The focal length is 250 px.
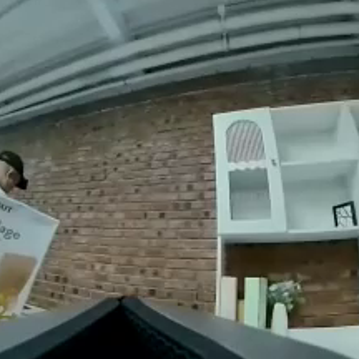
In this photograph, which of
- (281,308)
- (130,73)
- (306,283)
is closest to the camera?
(281,308)

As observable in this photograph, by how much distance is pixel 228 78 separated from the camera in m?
1.841

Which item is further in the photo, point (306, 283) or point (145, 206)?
point (145, 206)

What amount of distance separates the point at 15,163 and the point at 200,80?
4.756ft

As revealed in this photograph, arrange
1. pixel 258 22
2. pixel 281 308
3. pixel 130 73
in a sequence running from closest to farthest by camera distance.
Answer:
pixel 281 308
pixel 258 22
pixel 130 73

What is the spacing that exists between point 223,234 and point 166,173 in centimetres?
66.5

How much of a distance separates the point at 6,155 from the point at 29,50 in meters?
1.356

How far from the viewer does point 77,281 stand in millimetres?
1522

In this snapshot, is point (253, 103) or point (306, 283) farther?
point (253, 103)

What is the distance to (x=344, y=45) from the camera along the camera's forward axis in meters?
1.632

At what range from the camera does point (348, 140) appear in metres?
1.220

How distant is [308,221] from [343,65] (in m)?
1.200

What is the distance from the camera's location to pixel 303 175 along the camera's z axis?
128.0cm

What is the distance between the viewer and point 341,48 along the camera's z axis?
1.647 meters

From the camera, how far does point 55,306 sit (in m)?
1.480

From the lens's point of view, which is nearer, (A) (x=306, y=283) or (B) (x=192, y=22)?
(A) (x=306, y=283)

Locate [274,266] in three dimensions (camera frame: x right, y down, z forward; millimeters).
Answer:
(514, 454, 1294)

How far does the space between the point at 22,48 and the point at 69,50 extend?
0.464m

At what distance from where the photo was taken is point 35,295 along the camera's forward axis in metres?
1.550

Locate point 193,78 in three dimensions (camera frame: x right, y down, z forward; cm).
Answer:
(12.7, -78.8, 192.9)

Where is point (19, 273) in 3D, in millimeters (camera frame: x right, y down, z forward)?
(-146, 90, 195)

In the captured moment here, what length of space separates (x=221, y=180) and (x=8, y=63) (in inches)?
93.01

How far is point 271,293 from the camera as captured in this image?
3.717ft
